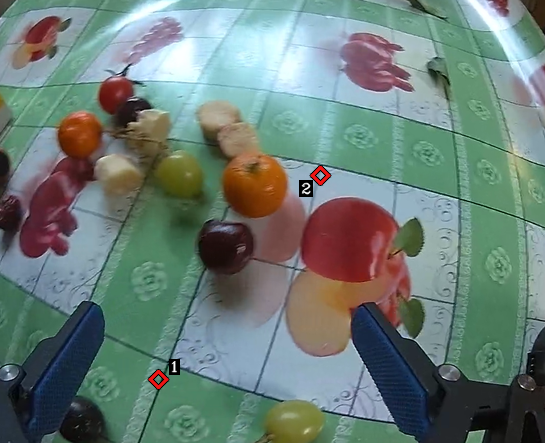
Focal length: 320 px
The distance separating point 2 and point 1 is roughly 5.9 inches.
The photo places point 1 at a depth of 5.6 inches.
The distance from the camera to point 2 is 7.6 inches.
